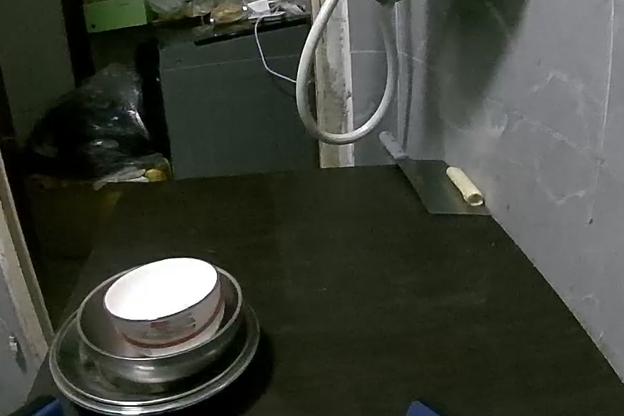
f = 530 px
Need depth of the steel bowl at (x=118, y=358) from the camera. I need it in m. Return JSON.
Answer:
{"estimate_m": 0.354}
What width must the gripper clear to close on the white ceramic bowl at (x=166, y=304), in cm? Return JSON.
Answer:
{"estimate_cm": 8.1}
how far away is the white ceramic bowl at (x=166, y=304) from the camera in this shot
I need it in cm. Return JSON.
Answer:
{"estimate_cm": 37.3}
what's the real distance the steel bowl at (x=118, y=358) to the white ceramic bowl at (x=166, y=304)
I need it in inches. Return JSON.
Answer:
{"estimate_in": 2.0}
